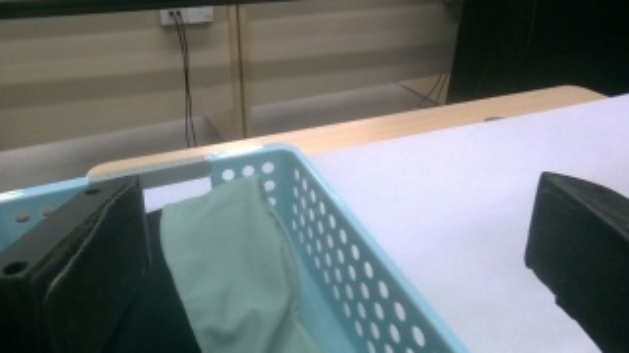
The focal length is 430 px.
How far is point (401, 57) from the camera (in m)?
1.867
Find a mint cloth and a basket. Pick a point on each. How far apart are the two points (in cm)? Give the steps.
Mint cloth: pixel (229, 258), depth ≈ 23.3 cm
Basket: pixel (376, 326), depth ≈ 22.8 cm
Difference in the image plane ≈ 8.7 cm
Depth difference = 23.3 - 22.8 = 0.5 cm
Distance = √(difference in the image plane² + depth difference²) = √(8.7² + 0.5²) = 8.7 cm
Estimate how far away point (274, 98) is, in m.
1.672
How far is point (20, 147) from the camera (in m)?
1.318
